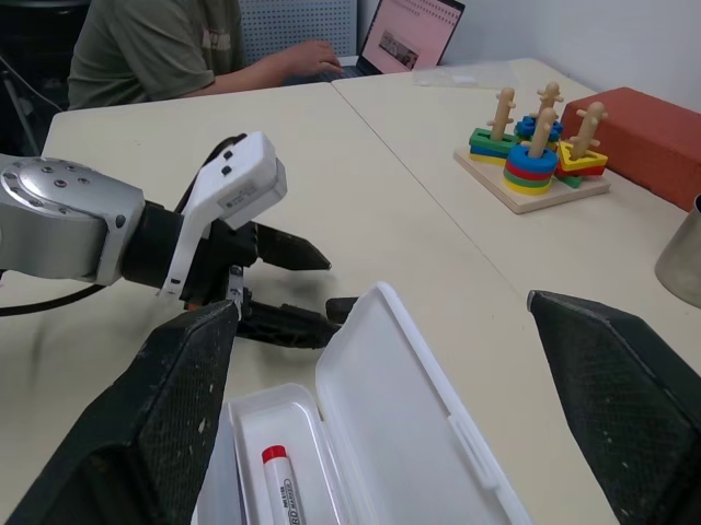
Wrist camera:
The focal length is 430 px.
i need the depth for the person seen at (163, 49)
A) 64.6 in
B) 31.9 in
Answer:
B
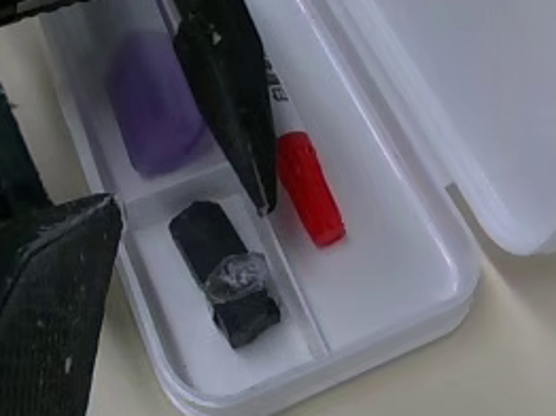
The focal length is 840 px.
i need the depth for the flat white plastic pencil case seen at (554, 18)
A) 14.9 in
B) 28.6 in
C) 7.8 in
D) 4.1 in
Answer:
C
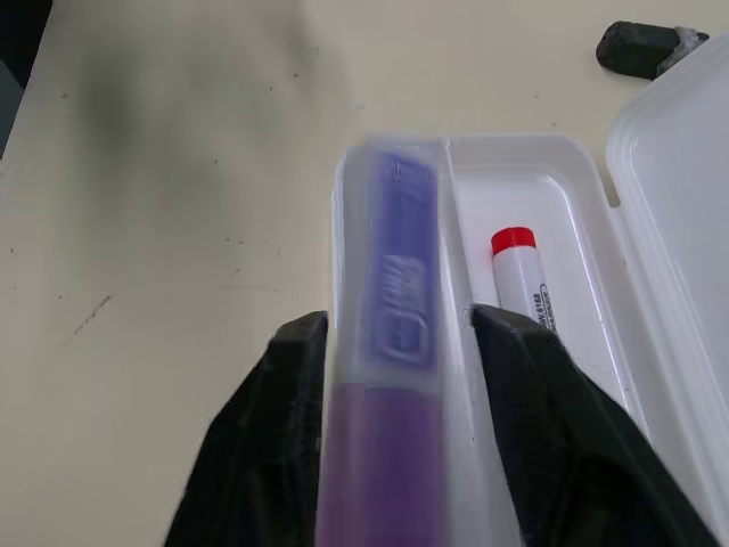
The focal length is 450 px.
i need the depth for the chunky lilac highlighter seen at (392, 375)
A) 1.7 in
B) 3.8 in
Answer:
B
